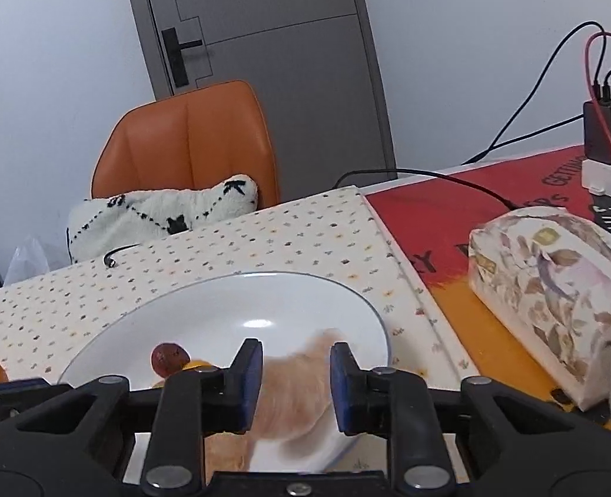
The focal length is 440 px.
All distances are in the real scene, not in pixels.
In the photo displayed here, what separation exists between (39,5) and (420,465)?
197.1 centimetres

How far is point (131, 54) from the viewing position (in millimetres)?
1517

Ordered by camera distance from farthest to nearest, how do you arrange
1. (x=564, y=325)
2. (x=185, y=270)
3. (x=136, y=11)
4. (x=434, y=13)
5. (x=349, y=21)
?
(x=349, y=21)
(x=136, y=11)
(x=434, y=13)
(x=185, y=270)
(x=564, y=325)

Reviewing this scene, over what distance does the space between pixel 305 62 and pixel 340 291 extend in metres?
1.571

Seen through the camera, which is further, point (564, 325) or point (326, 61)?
point (326, 61)

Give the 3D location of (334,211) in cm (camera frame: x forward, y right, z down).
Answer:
(50.8, 3.4, -4.3)

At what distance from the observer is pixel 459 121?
1195 mm

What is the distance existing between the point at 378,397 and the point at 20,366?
15.14 inches

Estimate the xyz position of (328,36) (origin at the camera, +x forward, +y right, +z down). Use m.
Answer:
(1.622, 0.093, -0.849)

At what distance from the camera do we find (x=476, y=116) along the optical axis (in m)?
1.093

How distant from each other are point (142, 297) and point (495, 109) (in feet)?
3.104

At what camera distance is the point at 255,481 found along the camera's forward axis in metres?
0.058

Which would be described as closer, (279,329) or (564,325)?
(564,325)

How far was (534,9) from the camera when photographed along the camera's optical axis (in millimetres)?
699

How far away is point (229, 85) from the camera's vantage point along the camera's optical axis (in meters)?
0.929

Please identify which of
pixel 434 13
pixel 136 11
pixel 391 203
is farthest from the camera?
pixel 136 11

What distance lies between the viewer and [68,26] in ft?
4.624

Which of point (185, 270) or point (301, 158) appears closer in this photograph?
point (185, 270)

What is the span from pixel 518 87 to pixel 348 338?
86.7cm

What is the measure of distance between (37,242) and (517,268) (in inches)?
69.46

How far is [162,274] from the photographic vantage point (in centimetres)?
45.6

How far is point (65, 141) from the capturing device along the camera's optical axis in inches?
62.49

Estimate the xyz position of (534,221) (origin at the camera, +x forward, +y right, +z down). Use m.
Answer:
(0.238, 0.137, -0.016)
